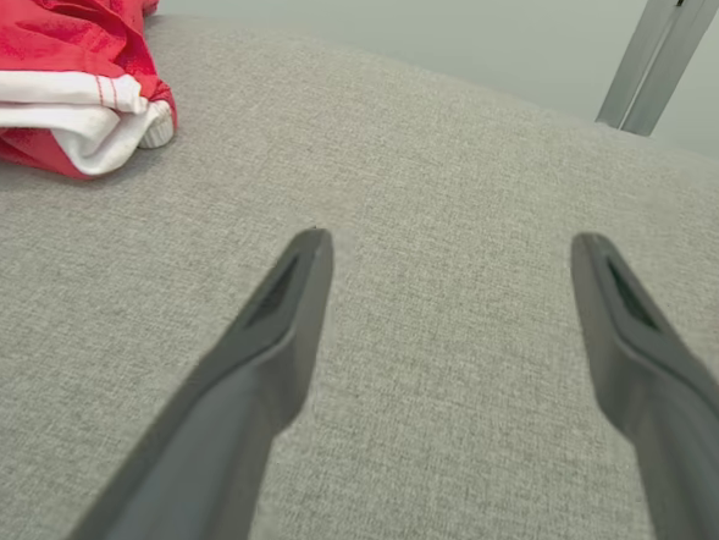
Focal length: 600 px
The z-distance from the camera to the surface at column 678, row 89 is 0.654 m.
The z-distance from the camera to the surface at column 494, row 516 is 0.187 m.
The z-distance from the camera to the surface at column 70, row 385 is 0.204 m.
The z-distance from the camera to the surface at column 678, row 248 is 0.296 m.
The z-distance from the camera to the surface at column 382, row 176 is 0.303 m.
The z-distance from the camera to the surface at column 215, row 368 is 0.079 m.
